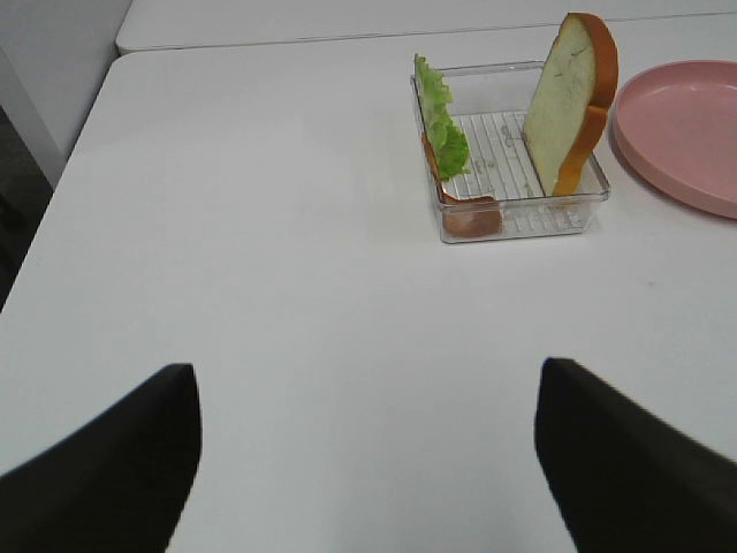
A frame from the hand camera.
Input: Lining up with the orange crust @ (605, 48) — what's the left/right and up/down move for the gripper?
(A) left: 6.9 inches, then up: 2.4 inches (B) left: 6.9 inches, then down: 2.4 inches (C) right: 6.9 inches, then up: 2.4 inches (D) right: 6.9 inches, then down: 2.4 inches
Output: C
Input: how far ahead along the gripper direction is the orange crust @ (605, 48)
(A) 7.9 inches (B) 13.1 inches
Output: B
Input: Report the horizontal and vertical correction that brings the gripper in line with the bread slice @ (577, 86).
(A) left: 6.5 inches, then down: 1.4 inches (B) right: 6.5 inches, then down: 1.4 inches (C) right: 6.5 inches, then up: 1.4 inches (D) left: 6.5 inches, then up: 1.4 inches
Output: C
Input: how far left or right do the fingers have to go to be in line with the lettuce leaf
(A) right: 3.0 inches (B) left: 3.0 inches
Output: A
